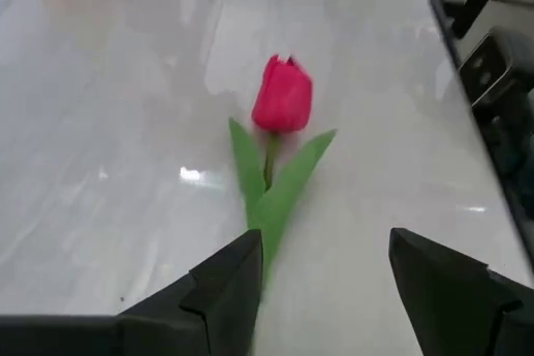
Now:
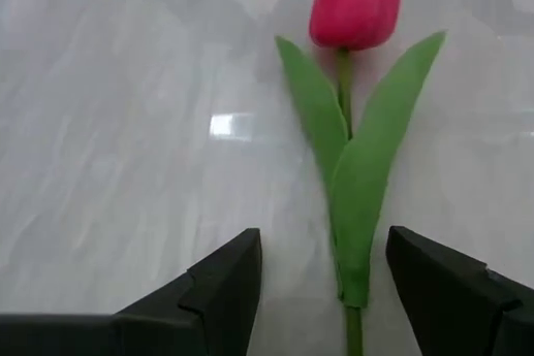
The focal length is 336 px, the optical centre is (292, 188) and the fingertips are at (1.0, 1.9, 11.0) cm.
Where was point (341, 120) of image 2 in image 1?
[262, 181]
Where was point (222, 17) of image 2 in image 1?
[193, 99]
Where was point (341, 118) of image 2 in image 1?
[260, 181]
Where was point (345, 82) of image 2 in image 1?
[271, 155]
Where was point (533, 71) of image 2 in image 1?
[398, 159]
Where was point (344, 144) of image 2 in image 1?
[261, 196]
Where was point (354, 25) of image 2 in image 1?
[281, 117]
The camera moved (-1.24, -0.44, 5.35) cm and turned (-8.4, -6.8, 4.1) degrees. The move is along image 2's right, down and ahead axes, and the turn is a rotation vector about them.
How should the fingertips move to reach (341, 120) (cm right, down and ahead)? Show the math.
Match in image 1: (262, 181)
Lens distortion: small
With the camera's turn undone = (262, 181) rotated by (8.4, 6.8, -4.1) degrees = (300, 132)
Disparity in x = 300 - 341 = -41 px
Pixels from centre = 300 - 292 = 8 px
Depth = (focal length * move right - pixels from centre * move ahead) / disparity = (336 * (-1.24) - 8 * 5.35) / (-41) = (-416.64 - 42.8) / (-41) = -459.44 / (-41) = 11.2 cm
Right of the camera = (x - centre x) * depth / focal length = (341 - 292) * 11.2 / 336 = 1.6 cm
Down from the camera = (y - centre y) * depth / focal length = (120 - 188) * 11.2 / 336 = -2.3 cm
From the fingertips = (right, down, depth) - fingertips = (1.6, -2.3, 11.2) - (1.0, 1.9, 11.0) = (0.6, -4.2, 0.2) cm
Between the fingers? no
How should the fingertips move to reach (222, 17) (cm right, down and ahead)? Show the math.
Match in image 1: (193, 99)
Lens distortion: small
With the camera's turn undone = (193, 99) rotated by (8.4, 6.8, -4.1) degrees = (223, 53)
Disparity in y = 53 - 17 = 36 px
Pixels from centre = 53 - 188 = -135 px
Depth = (focal length * move down - pixels from centre * move ahead) / disparity = (336 * (-0.44) - (-135) * 5.35) / 36 = (-147.84 - (-722.25)) / 36 = 574.41 / 36 = 16.0 cm
Right of the camera = (x - centre x) * depth / focal length = (222 - 292) * 16.0 / 336 = -3.3 cm
Down from the camera = (y - centre y) * depth / focal length = (17 - 188) * 16.0 / 336 = -8.1 cm
From the fingertips = (right, down, depth) - fingertips = (-3.3, -8.1, 16.0) - (1.0, 1.9, 11.0) = (-4.3, -10.0, 5.0) cm
Between the fingers? no
